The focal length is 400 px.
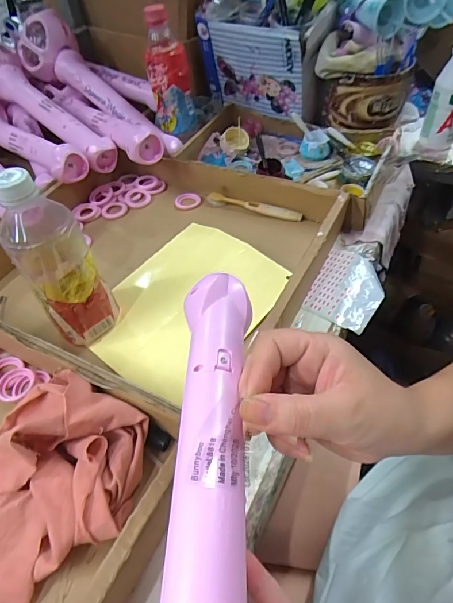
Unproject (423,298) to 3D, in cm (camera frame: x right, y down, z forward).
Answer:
(44.4, -0.7, 90.3)

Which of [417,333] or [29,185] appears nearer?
[29,185]

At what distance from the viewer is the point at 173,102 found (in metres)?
0.60

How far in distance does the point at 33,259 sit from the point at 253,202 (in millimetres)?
312

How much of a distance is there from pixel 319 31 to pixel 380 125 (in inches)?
6.32

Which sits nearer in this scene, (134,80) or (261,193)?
(261,193)

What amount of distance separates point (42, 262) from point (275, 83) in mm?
464

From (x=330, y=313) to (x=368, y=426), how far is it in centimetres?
24.1

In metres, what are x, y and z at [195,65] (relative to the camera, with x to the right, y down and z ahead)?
(-0.050, -0.385, 0.652)

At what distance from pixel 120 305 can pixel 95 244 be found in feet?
0.44

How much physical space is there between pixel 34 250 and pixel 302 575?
0.41m

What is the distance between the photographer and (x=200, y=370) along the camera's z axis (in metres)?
0.24

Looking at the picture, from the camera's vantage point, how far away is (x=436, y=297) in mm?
879

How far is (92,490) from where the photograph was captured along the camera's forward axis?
0.978 feet

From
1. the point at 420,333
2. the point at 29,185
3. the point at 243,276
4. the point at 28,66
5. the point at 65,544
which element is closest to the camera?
the point at 65,544

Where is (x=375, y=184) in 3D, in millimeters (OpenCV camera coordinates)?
(191, -151, 514)

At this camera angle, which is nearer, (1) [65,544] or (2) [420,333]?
(1) [65,544]

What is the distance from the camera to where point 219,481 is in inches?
7.63

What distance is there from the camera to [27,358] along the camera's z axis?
41.5cm

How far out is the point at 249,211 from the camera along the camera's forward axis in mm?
561

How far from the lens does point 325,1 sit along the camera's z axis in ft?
1.87

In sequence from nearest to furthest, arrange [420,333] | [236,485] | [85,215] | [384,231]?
1. [236,485]
2. [384,231]
3. [85,215]
4. [420,333]

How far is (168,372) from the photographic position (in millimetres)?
398
